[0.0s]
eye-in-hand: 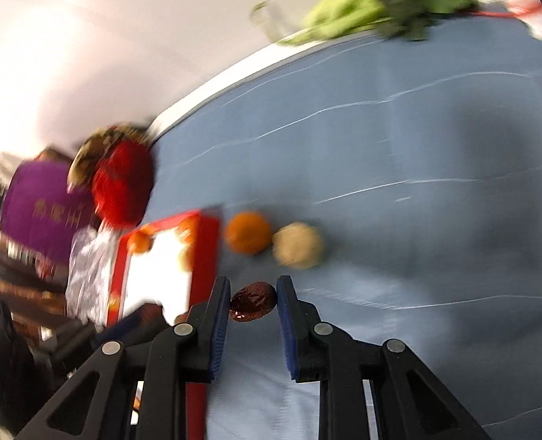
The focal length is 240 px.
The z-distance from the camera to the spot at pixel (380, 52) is 153 mm.
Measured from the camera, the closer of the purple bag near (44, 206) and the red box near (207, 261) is the red box.
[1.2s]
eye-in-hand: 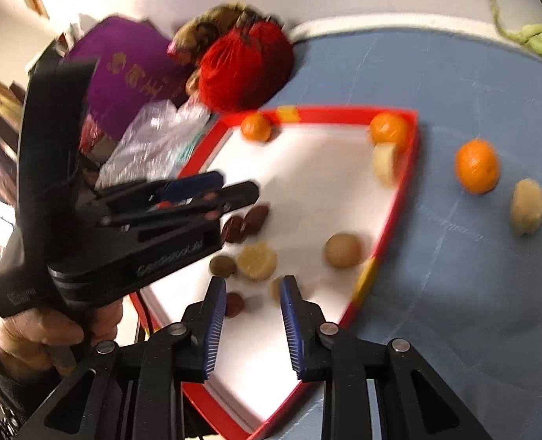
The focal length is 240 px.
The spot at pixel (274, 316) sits 164 mm from the camera.
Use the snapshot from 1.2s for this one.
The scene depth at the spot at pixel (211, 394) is 153 mm.
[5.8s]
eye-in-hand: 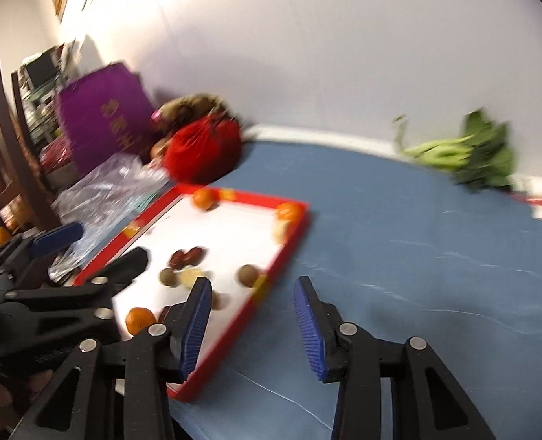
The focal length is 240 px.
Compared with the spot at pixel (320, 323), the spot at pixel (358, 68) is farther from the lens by 255 mm.
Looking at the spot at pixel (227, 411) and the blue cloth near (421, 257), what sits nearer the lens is the spot at pixel (227, 411).
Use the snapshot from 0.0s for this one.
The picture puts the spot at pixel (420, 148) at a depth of 127 mm.
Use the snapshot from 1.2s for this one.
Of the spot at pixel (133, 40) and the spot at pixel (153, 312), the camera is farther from the spot at pixel (133, 40).
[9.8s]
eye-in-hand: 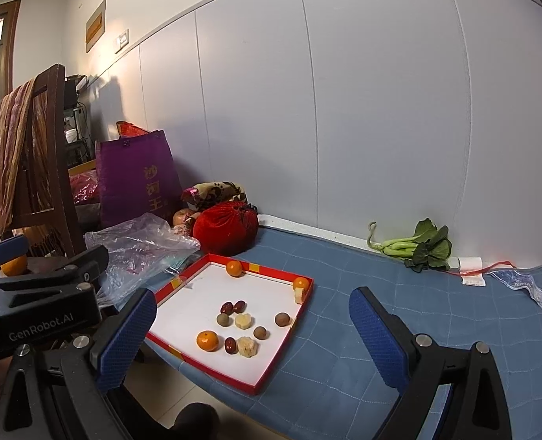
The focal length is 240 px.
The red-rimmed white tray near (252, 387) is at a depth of 259 mm.
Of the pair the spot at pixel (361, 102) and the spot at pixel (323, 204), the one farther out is the spot at pixel (323, 204).
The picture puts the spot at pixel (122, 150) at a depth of 534 mm.
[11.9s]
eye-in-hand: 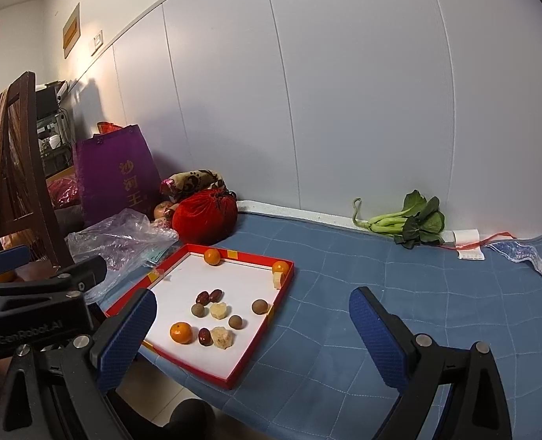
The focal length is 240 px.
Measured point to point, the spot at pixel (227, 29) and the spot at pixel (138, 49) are 436 mm apart.
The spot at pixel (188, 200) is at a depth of 601 mm.
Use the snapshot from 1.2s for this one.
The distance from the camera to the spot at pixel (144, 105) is 423 mm.
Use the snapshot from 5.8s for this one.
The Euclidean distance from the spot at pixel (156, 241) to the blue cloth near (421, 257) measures 370 mm.
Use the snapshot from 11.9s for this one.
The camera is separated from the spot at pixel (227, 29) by 492 mm.
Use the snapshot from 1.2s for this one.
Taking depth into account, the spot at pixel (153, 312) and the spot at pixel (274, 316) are 160 mm apart.
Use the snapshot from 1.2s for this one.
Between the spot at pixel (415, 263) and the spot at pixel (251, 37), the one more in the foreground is the spot at pixel (415, 263).
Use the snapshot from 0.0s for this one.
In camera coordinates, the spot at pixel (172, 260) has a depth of 275 mm.
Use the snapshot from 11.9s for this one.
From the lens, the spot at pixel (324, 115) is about 512 mm away.
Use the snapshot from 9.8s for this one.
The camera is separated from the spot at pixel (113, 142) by 516 mm.
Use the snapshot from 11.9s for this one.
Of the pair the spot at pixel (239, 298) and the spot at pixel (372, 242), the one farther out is the spot at pixel (372, 242).
